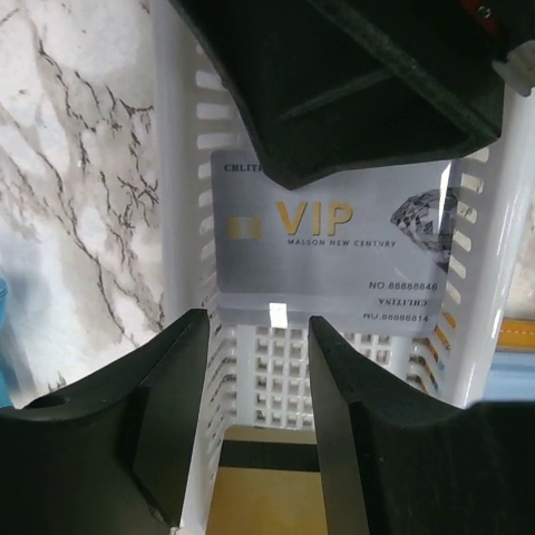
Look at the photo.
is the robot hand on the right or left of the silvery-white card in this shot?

left

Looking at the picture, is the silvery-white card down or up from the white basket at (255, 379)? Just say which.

up

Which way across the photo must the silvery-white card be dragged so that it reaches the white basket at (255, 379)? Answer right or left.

left

